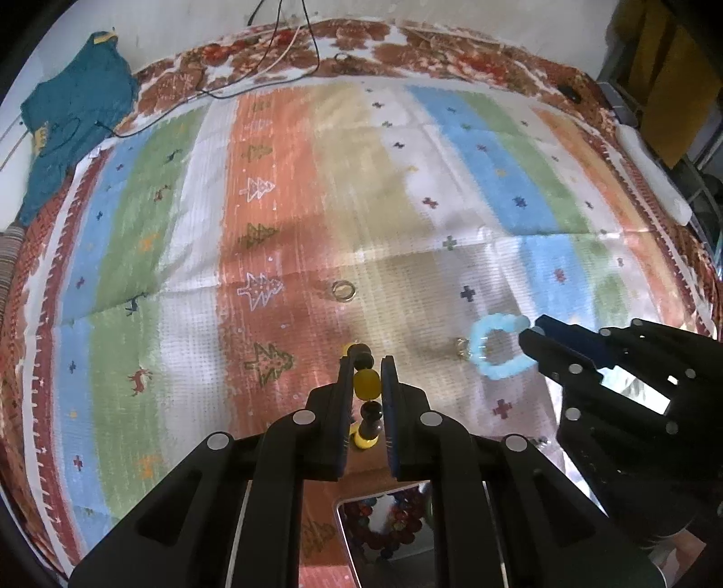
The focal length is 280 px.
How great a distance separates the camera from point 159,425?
17.6 centimetres

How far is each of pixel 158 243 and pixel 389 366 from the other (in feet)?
0.961

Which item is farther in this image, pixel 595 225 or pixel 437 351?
pixel 595 225

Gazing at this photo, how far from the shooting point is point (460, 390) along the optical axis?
0.223 metres

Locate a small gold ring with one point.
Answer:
[344, 291]

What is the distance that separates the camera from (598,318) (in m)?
0.265

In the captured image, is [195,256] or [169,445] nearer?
[169,445]

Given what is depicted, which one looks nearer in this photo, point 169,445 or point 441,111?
point 169,445

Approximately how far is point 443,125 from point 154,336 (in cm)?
48.1

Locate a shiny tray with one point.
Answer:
[357, 538]

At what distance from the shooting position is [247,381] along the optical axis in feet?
0.674

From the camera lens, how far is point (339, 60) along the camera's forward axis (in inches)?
17.72

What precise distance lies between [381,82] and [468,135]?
8.47 inches

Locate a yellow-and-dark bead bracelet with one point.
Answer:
[367, 385]

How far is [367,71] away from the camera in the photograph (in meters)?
0.443

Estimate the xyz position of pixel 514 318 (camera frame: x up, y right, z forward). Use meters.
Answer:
(-0.013, 0.097, 0.164)

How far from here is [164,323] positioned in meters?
0.212

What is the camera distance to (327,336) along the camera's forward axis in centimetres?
23.1

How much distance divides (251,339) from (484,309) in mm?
216

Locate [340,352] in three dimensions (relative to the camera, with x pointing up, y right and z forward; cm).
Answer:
(-4.5, -2.2, 22.8)
